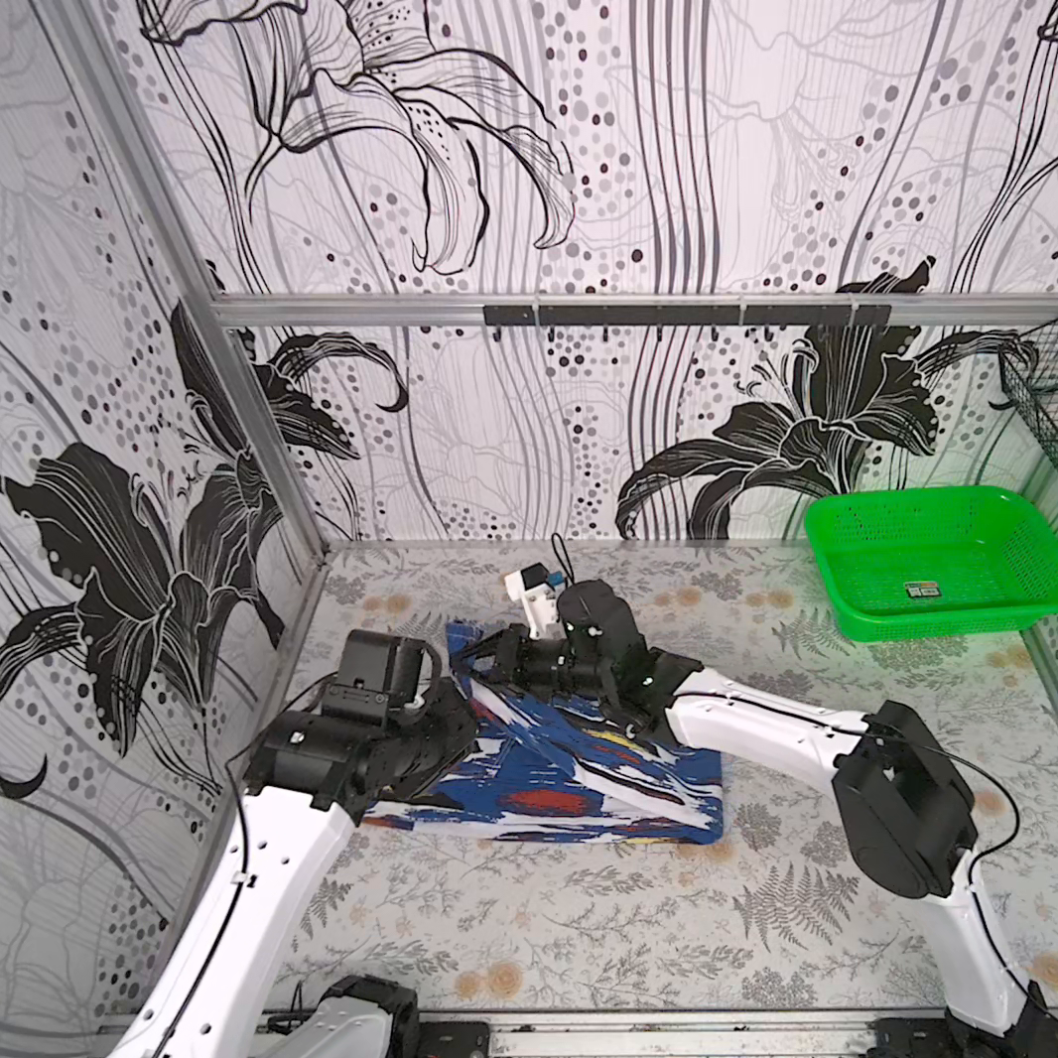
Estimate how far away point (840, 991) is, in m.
0.80
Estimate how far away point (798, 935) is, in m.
0.84
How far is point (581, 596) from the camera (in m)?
0.69
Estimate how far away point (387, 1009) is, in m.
0.64
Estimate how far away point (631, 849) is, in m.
0.90
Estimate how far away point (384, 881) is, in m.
0.88
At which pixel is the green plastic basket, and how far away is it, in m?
(888, 568), 1.194 m
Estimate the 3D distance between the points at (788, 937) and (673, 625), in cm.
46.9
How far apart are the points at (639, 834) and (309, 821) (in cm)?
51.3
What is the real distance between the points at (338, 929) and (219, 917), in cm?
47.2
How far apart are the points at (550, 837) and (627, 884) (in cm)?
11.2
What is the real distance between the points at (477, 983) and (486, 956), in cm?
2.9
